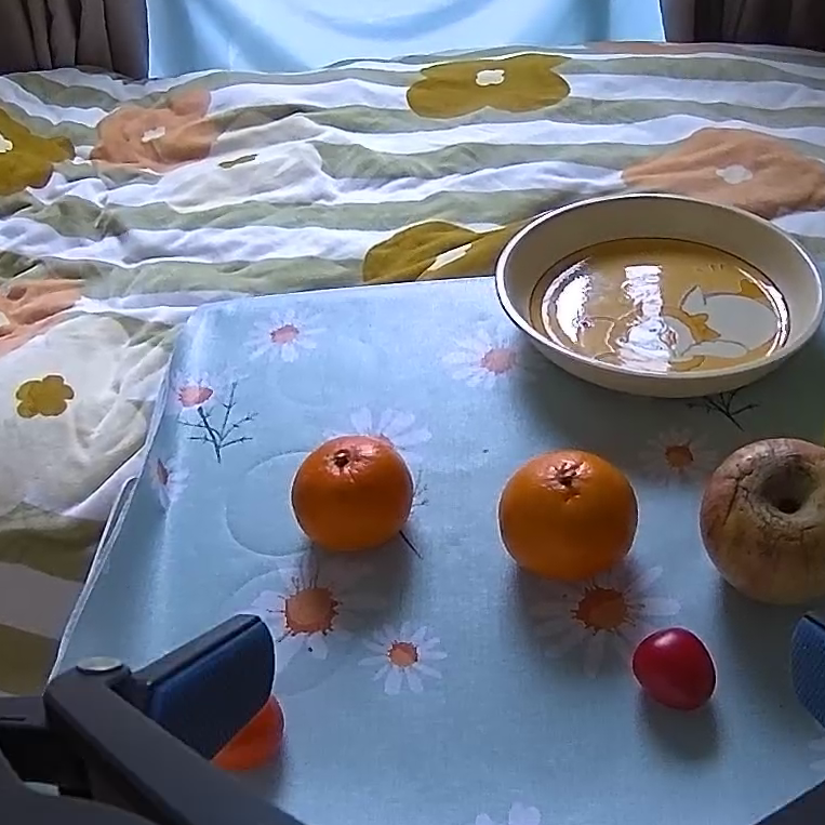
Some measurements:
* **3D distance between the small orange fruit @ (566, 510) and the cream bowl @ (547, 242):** 244mm
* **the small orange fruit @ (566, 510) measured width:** 59mm
